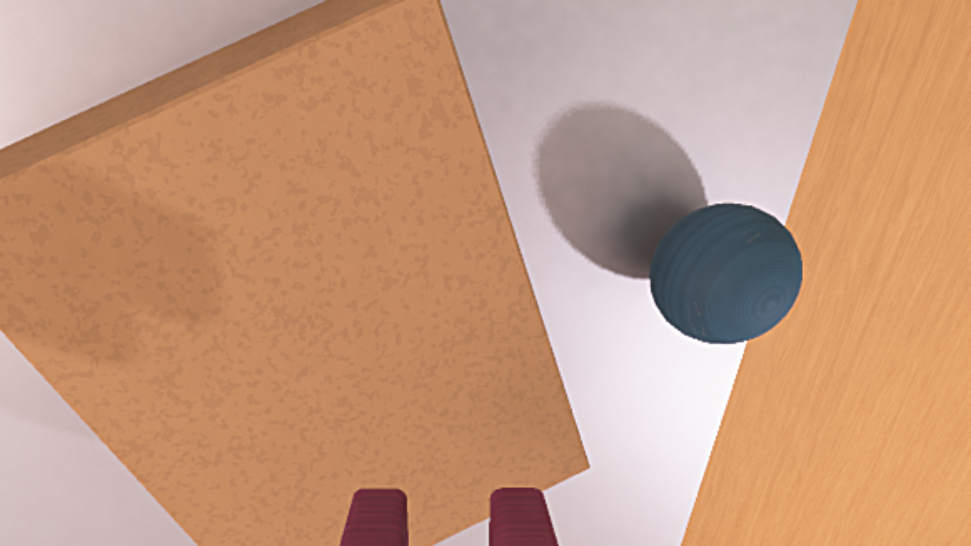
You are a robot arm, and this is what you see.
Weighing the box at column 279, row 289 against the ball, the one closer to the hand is the box.
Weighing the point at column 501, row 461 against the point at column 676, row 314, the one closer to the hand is the point at column 501, row 461.
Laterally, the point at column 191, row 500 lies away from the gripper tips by 5.8 cm left.
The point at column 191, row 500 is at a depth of 14.7 cm.
